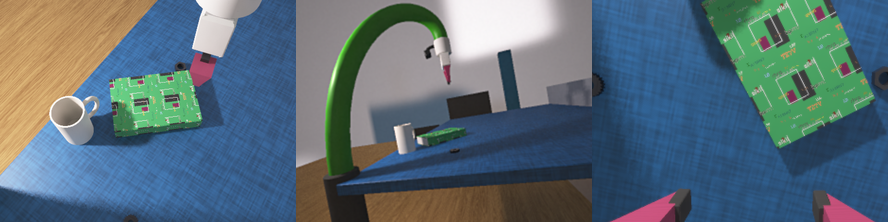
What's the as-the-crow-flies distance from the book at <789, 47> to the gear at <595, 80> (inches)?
10.0 in

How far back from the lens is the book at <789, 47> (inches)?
13.0 in

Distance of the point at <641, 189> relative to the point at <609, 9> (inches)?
9.6 in

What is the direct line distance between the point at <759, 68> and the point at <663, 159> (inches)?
7.4 in

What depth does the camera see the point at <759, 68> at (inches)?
13.4 in

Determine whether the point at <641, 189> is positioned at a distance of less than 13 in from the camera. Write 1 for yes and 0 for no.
0

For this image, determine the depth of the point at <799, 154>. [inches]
15.2 in

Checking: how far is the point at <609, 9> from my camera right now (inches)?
15.2 in

